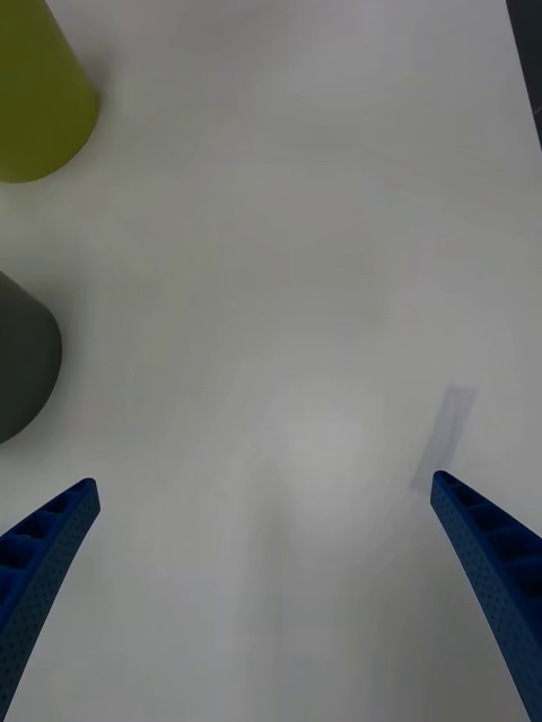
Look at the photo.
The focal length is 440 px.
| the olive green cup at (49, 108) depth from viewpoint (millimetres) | 434 |
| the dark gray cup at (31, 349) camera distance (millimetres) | 368 |
